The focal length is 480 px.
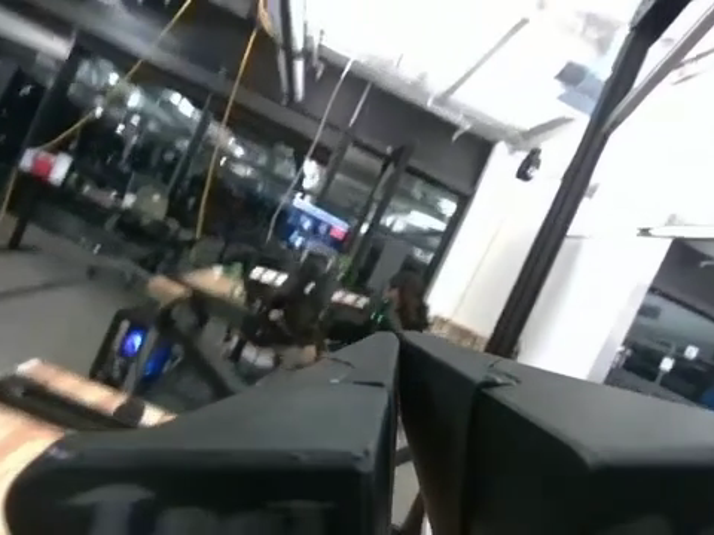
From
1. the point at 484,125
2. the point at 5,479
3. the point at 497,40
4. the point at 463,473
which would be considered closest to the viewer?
the point at 463,473

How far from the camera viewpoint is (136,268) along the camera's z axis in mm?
4616

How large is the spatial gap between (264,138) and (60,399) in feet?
14.085

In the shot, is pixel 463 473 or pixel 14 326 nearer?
pixel 463 473

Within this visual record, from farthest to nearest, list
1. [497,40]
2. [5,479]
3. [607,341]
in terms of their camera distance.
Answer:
[607,341] → [497,40] → [5,479]

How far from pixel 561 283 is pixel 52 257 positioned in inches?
186.93

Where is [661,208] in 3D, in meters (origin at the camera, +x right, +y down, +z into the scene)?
(2.427, -0.467, 3.832)

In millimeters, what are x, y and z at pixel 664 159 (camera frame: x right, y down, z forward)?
(2335, -818, 3651)

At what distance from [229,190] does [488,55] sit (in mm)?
2650

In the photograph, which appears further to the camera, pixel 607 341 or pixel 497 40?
pixel 607 341

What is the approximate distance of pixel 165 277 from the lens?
2.130 meters

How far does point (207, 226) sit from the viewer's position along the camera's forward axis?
4.723 m

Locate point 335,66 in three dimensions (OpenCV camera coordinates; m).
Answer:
(-0.220, -2.050, 4.912)

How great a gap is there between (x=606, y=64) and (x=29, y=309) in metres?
3.981

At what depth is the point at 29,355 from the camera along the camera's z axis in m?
2.639

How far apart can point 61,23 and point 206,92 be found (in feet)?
4.789

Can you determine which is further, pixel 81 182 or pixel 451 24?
pixel 81 182

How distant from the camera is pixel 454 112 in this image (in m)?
4.939

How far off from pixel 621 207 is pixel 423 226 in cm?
184.4

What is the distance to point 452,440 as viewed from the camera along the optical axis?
7.3cm

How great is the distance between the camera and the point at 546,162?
4.797 meters

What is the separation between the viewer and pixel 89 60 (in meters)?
4.533

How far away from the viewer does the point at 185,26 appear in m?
4.687
